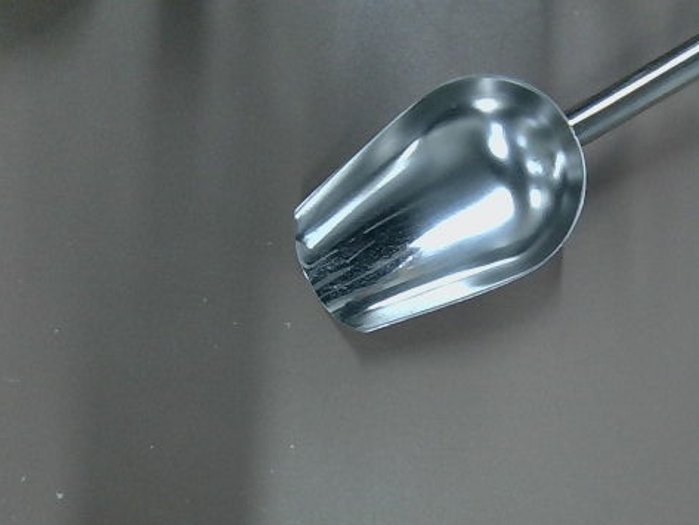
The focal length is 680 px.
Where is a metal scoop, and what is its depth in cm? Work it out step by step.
Position in the image: (447, 200)
Opposite edges: (474, 77), (576, 223)
Apparent span = √((576 − 474)² + (223 − 77)²) = 178 px
Physical span ≈ 8.4 cm
Distance from the camera = focal length × physical span / apparent span = 680 × 8.4 / 178 = 32.1 cm
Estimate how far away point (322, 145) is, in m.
0.355
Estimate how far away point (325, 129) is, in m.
0.355
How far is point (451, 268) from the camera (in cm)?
33.8
